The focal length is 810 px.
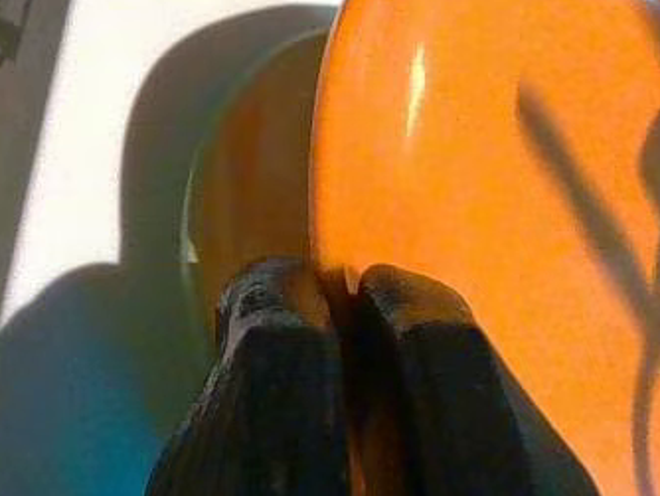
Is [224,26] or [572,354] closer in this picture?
[572,354]

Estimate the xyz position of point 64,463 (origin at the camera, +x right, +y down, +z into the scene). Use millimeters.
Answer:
(-41, 34, 122)

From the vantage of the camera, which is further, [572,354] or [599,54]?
[599,54]

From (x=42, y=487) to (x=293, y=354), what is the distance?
0.067 m

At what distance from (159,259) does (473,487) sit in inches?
3.87

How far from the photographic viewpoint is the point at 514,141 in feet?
0.530

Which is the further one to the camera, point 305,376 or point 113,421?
point 113,421

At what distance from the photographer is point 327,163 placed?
0.380ft

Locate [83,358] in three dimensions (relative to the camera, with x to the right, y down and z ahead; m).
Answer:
(-0.042, 0.019, 0.132)

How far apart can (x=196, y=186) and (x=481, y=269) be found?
59mm

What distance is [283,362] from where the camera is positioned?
71 mm

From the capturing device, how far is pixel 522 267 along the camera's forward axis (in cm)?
15.0

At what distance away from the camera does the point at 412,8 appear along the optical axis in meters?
0.145

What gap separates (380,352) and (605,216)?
0.111m

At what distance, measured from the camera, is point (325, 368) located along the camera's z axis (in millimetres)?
71

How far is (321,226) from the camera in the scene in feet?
0.360

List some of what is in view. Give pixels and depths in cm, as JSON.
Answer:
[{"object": "plate", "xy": [562, 273], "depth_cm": 15.8}]

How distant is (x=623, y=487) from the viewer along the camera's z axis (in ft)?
0.476
